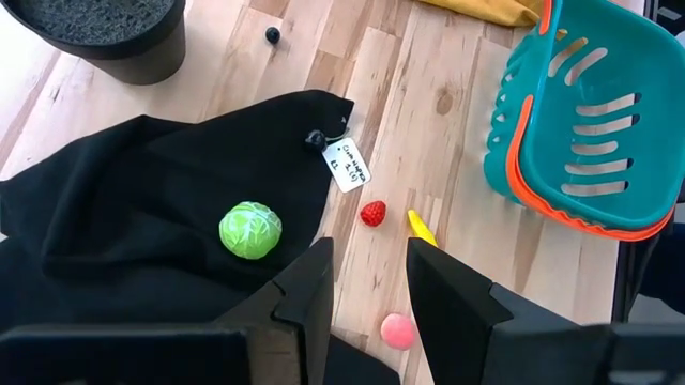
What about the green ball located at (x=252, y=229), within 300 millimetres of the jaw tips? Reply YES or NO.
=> YES.
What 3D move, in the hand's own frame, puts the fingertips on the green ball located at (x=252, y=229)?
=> Left by 87 millimetres / down by 69 millimetres / forward by 163 millimetres.
